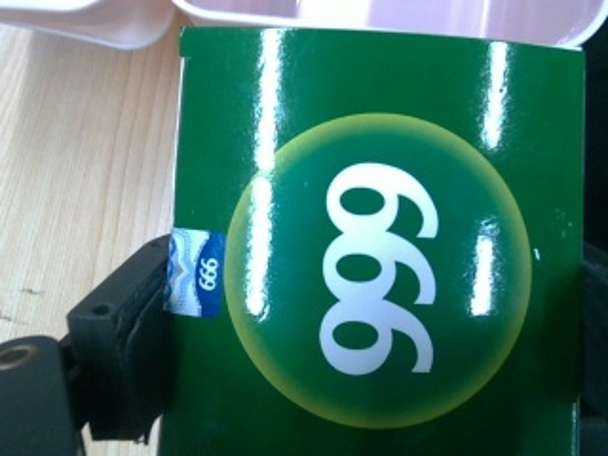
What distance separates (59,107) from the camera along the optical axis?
282 mm

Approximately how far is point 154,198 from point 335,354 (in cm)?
22.9

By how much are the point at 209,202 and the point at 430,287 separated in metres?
0.042

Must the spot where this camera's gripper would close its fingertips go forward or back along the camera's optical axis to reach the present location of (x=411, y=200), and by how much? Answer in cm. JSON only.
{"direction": "back", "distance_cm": 4.1}

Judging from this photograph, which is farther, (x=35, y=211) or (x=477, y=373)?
(x=35, y=211)

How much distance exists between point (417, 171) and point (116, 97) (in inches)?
10.41

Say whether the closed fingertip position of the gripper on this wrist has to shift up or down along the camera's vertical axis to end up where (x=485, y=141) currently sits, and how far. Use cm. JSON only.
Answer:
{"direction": "up", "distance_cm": 2.3}

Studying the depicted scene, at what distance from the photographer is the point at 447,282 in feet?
0.236

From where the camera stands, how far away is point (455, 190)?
2.83 inches

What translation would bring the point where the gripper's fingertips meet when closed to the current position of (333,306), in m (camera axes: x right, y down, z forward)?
(-0.008, 0.006, -0.041)

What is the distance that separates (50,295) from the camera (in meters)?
0.275

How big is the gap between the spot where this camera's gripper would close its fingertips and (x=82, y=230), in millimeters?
228

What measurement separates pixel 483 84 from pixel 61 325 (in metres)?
0.291

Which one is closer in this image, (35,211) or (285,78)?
(285,78)

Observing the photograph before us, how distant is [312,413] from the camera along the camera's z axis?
0.074 metres

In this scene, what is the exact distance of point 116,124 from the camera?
27.8cm

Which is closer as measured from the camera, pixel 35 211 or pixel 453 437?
pixel 453 437

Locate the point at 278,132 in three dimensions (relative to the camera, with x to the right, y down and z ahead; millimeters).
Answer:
(-4, -17, 73)

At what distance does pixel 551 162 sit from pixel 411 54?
0.032m

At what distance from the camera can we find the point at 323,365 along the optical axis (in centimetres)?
7.3

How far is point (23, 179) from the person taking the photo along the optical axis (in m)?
0.281

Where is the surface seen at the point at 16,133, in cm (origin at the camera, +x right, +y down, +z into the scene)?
(-19.4, -6.4, 28.3)

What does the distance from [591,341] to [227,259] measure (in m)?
0.067

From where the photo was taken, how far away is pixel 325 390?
0.073m

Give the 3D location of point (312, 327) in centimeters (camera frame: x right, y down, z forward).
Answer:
(0.2, 1.8, 7.3)
